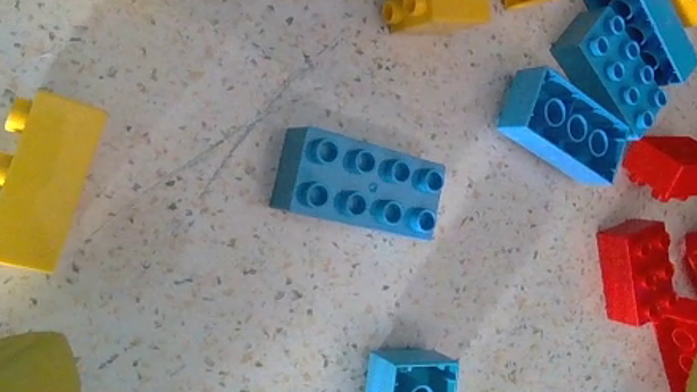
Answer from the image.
### Is the horizontal gap from the yellow lego located at (19, 230) to the left edge bigger than half the image width?
no

### Which way in the image would the yellow lego located at (19, 230) need to slide to cover the larger blue brick located at (334, 176), right or left?
right

### Turn the image a quarter turn anticlockwise: which of the small blue brick located at (412, 381) or the yellow lego located at (19, 230) is then nearer the left-hand edge?
the yellow lego

### Suppose a cable pulls the small blue brick located at (412, 381) and the yellow lego located at (19, 230) toward the lens at the same speed. Does the yellow lego located at (19, 230) arrive first?
yes

### If a depth image from this camera shows near things brighter, would the small blue brick located at (412, 381) appear darker than the yellow lego located at (19, 230)?
yes

